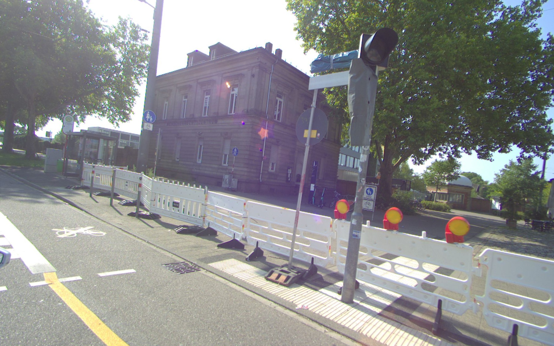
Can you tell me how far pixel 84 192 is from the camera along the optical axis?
11093mm

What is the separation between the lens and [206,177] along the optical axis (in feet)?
75.8

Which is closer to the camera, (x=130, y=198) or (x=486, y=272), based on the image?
(x=486, y=272)

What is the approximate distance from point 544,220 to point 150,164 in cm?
3848

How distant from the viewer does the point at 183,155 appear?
25.5 m

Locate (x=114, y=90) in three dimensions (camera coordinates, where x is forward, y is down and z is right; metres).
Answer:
(31.45, -9.57, -18.08)

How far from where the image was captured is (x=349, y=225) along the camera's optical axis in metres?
4.37

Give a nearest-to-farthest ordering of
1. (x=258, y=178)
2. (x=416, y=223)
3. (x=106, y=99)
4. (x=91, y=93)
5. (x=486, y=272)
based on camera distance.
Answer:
(x=486, y=272)
(x=416, y=223)
(x=258, y=178)
(x=91, y=93)
(x=106, y=99)

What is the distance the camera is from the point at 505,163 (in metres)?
40.0

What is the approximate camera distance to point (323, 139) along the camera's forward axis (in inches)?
179

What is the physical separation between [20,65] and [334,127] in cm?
2543

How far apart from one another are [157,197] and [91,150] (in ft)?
41.4

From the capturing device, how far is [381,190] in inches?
970

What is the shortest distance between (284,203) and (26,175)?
13.8 metres

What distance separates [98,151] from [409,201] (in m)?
24.1

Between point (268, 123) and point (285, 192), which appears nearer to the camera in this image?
point (268, 123)

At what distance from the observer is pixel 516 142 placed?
933 inches

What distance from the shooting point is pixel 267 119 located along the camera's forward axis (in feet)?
68.1

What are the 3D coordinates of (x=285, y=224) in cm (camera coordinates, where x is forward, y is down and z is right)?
(515, 77, 13)

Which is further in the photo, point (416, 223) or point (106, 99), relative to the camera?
point (106, 99)

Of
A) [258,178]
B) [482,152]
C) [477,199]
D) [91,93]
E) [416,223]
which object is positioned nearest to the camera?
[416,223]

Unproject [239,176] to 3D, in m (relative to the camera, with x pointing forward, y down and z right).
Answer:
(20.62, -0.27, -2.85)

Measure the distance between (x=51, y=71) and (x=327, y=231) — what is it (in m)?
26.2
